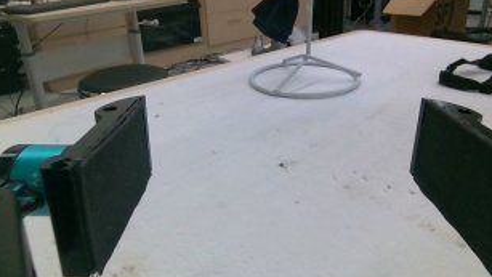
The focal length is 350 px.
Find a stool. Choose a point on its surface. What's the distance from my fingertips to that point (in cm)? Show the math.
Where the fingertips would meet: pixel (278, 120), depth ≈ 11.2 cm
Stool: pixel (112, 79), depth ≈ 119.7 cm
Forward = object depth - fingertip depth = 119.7 - 11.2 = 108.5 cm
Right of the fingertips ≈ -46.8 cm
Down from the fingertips ≈ -7.6 cm
Distance = √(forward² + right² + down²) = √(108.5² + (-46.8)² + (-7.6)²) = 118.4 cm
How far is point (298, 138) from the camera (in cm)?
29.1
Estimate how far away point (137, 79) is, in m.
1.192
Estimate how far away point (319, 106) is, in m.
0.354
